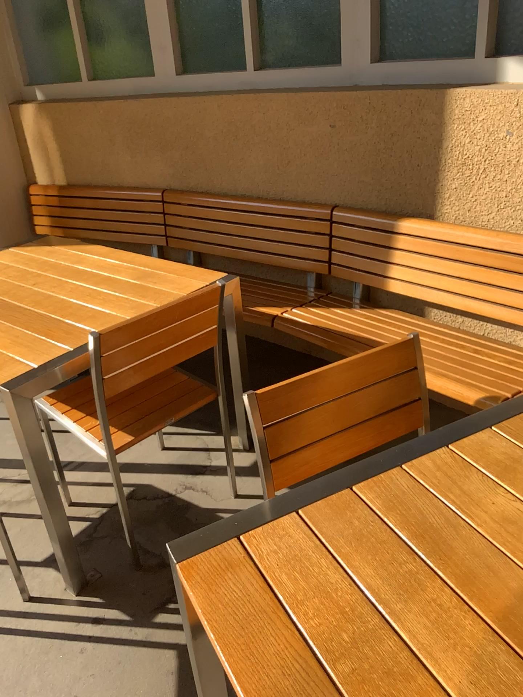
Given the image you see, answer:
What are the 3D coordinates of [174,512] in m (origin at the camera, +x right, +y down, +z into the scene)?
(-0.32, 0.59, 2.08)

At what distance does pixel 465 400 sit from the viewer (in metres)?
1.81

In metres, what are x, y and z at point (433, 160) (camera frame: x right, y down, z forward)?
(0.64, -0.70, 2.19)

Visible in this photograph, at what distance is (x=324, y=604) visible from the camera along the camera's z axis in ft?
2.74

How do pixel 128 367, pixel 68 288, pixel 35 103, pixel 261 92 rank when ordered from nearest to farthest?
pixel 128 367 < pixel 68 288 < pixel 261 92 < pixel 35 103

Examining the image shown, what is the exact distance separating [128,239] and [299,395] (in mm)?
2436

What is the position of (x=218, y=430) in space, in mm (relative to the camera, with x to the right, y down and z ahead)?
(-197, 370, 2572)

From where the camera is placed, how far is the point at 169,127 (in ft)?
9.92

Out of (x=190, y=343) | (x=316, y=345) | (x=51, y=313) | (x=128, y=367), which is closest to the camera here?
(x=128, y=367)

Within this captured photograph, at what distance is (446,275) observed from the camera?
2.20 metres

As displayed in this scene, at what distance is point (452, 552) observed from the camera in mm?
902

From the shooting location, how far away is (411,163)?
2.26 meters

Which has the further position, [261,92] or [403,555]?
[261,92]

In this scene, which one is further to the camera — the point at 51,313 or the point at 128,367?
the point at 51,313

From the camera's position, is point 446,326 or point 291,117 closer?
point 446,326

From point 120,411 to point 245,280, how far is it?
1206mm

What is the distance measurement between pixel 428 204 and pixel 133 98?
1.72 m

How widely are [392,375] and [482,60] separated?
1.39 metres

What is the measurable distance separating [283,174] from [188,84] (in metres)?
0.70

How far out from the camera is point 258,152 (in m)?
2.76

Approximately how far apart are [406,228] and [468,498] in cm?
147

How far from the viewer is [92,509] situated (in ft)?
6.95

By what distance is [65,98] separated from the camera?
10.7 feet
